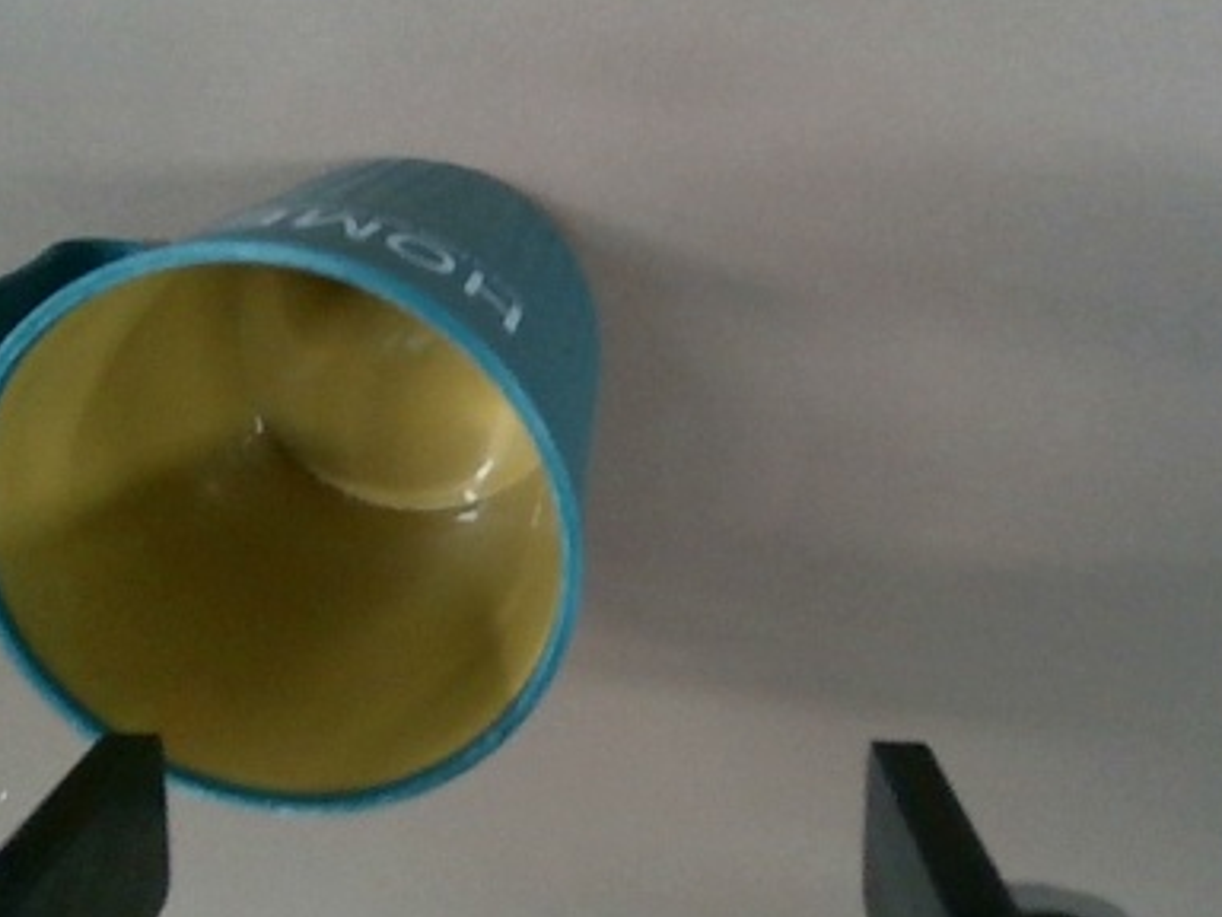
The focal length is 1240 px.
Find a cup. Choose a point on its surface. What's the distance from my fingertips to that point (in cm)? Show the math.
Where the fingertips would meet: pixel (528, 772), depth ≈ 16.4 cm
Cup: pixel (265, 460), depth ≈ 25.4 cm
Ahead = object depth - fingertip depth = 25.4 - 16.4 = 9.0 cm
Right of the fingertips ≈ -6.0 cm
Down from the fingertips ≈ -3.1 cm
Straight-line distance = √(ahead² + right² + down²) = √(9.0² + (-6.0)² + (-3.1)²) = 11.3 cm
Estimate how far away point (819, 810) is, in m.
0.285
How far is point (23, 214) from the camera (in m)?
0.255
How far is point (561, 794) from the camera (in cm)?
28.7
